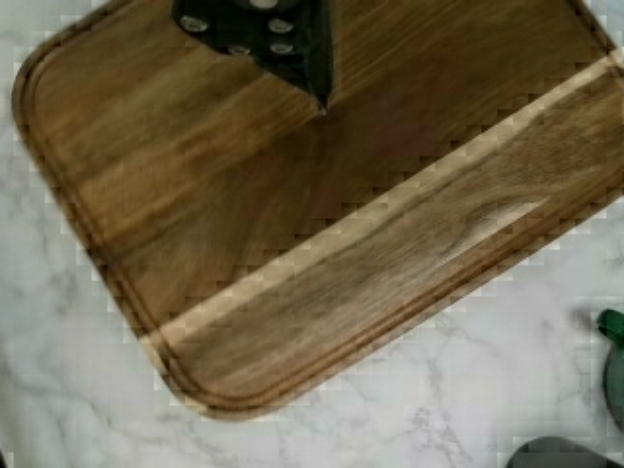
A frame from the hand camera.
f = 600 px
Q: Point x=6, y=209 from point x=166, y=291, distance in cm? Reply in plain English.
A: ~13.5 cm
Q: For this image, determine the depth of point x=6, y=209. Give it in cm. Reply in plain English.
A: Estimated at 45.3 cm.
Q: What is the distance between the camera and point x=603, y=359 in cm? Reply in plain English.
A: 41.0 cm or so.
